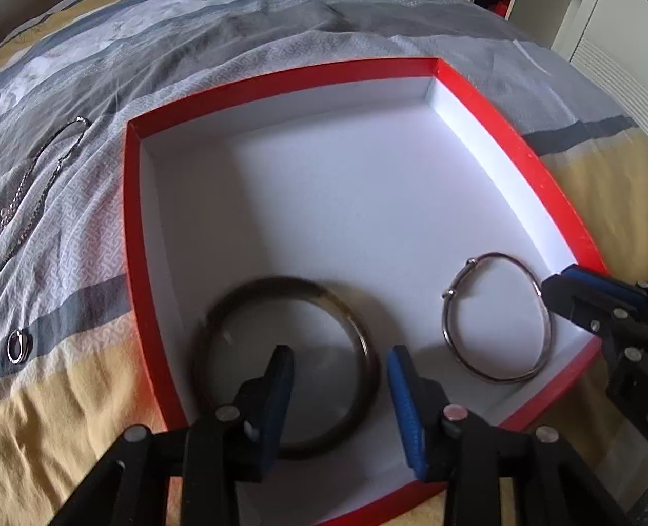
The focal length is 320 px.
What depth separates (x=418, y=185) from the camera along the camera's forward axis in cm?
16.9

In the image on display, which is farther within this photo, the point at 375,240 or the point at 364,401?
the point at 375,240

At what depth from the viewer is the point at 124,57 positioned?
0.27 m

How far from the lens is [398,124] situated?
0.631ft

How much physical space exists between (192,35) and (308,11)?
0.467 ft

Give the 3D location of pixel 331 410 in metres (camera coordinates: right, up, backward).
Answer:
(0.003, -0.060, -0.118)

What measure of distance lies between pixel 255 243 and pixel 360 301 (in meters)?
0.06

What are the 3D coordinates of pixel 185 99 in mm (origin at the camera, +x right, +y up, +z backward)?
(-76, 88, -142)

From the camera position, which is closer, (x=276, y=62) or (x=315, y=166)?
(x=315, y=166)

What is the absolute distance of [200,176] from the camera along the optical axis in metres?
0.16

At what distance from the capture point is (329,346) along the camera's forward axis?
5.11 inches

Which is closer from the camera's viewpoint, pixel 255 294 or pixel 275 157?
pixel 255 294

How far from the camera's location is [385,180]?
169 mm

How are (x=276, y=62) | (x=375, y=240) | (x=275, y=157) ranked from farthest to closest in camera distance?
(x=276, y=62) > (x=275, y=157) > (x=375, y=240)

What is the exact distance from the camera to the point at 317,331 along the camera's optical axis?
13.2 centimetres

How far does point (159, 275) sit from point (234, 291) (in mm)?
35

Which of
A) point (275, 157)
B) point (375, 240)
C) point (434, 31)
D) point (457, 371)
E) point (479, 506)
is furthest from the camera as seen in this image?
point (434, 31)

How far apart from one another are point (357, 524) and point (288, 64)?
0.29m

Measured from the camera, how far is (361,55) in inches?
9.13

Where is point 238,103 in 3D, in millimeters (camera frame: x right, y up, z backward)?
(-49, 90, -158)

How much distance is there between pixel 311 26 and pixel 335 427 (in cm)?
34.7

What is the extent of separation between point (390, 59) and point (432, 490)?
221 millimetres

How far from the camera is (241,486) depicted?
0.334 ft
